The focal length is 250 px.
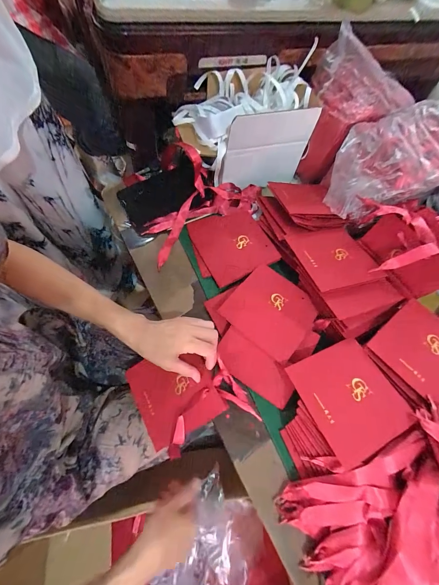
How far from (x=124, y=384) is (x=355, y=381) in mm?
424

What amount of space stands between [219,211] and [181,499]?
0.518m

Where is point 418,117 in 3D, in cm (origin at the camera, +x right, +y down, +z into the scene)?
(39.1, -34.4, 49.4)

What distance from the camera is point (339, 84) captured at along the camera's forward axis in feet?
1.628

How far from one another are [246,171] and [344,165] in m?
0.207

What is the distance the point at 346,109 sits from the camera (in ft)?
1.653

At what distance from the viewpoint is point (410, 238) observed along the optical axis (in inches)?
16.87

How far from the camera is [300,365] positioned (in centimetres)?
38.2

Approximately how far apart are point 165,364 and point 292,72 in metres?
0.590

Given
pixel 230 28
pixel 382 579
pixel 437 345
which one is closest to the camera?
pixel 382 579

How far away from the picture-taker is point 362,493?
0.314 m

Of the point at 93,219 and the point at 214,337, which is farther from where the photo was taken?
the point at 93,219

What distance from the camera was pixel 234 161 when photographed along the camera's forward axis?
53.4 cm

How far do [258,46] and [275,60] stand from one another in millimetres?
55

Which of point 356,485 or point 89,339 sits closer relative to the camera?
point 356,485

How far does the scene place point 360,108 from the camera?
49.7cm

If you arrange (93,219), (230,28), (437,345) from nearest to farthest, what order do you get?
(437,345), (230,28), (93,219)

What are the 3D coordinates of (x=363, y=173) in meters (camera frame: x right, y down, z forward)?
(0.262, -0.216, 0.457)

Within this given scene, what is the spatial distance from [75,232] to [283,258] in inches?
18.70

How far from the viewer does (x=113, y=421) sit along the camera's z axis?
1.414 feet

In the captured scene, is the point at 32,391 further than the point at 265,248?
No

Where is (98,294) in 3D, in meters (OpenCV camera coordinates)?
(-0.181, 0.003, 0.377)

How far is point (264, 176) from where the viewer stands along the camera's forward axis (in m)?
0.634
